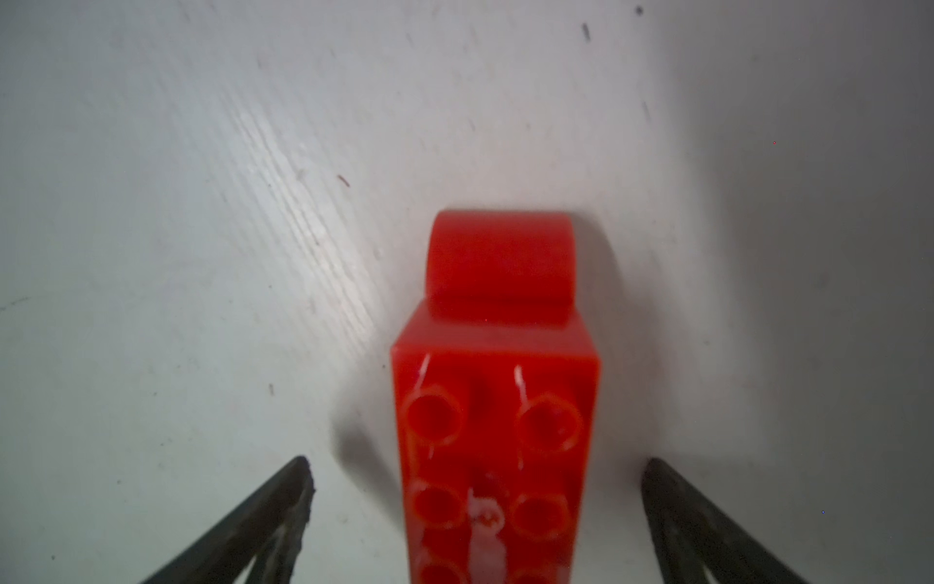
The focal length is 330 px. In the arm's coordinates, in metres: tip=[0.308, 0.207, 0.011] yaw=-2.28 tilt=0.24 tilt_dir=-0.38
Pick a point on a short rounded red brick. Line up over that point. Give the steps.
Short rounded red brick: pixel (501, 264)
Going straight down, the gripper lands at: (470, 477)
Error right in the picture ~ 0.007 m
Error up in the picture ~ 0.060 m
Picture right, in the arm's axes = (cos(yaw), sin(yaw)) = (cos(-2.28), sin(-2.28)) = (-0.651, -0.759)
Picture up, in the arm's axes = (-sin(yaw), cos(yaw)) = (0.759, -0.651)
Move = error right * picture right + error up * picture up = 0.007 * (-0.651, -0.759) + 0.060 * (0.759, -0.651) = (0.041, -0.044) m
New position = tip + move = (0.308, 0.207) + (0.041, -0.044) = (0.349, 0.163) m
Distance to move = sqrt(0.041**2 + (-0.044)**2) = 0.060 m
Lined up before moving (within 0.02 m)? 0.060 >= 0.02, so no
